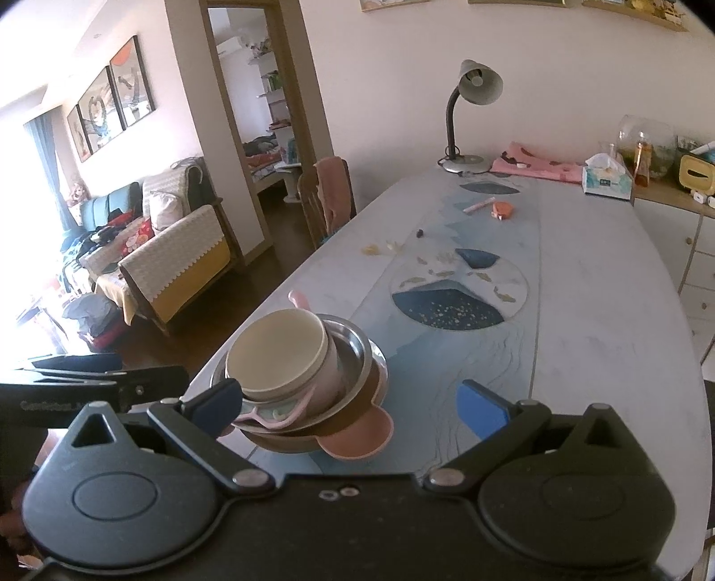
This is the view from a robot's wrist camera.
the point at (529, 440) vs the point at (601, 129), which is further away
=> the point at (601, 129)
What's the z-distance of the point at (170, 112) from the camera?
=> about 184.4 cm
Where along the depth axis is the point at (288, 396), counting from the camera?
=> about 30.4 cm
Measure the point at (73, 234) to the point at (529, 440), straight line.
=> about 510.3 cm
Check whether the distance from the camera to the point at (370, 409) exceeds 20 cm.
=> yep
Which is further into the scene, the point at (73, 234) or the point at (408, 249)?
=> the point at (73, 234)
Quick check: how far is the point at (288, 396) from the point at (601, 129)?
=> about 140.4 cm
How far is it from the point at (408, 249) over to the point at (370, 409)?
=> about 44.6 cm
